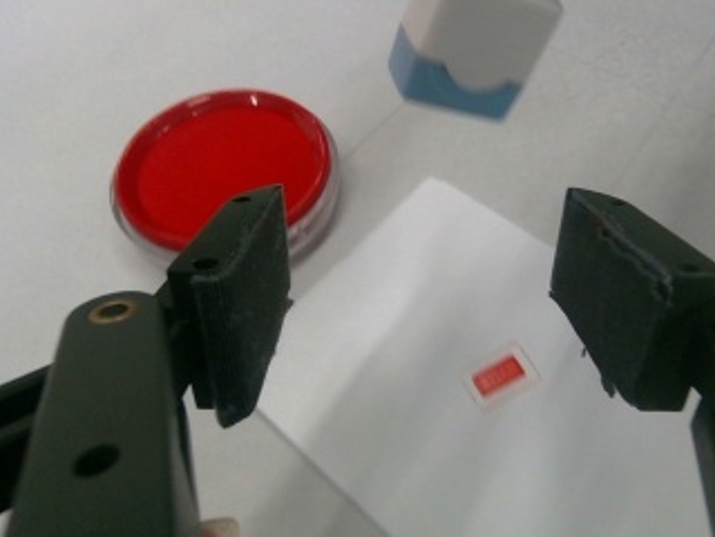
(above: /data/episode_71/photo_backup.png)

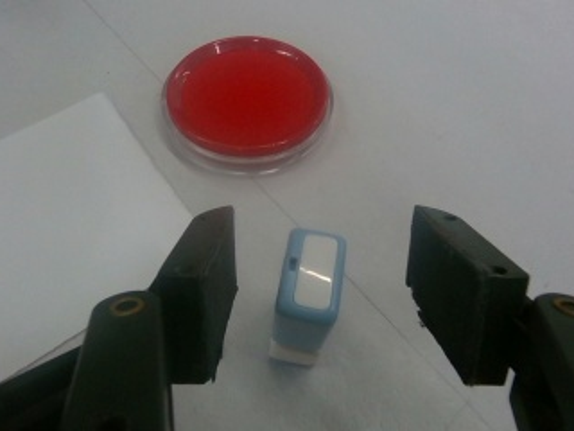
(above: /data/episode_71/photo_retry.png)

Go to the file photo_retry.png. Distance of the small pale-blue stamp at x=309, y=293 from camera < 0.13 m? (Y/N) Y
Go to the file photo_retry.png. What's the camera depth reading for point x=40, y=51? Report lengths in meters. 0.211 m
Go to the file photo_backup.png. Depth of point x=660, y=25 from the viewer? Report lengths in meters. 0.232 m
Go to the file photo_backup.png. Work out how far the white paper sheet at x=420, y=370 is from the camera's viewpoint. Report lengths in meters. 0.147 m
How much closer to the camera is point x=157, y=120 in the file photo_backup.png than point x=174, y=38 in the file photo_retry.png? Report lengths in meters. 0.033 m
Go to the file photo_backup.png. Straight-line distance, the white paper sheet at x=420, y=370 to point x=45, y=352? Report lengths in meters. 0.118 m
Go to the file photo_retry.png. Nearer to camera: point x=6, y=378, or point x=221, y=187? point x=6, y=378
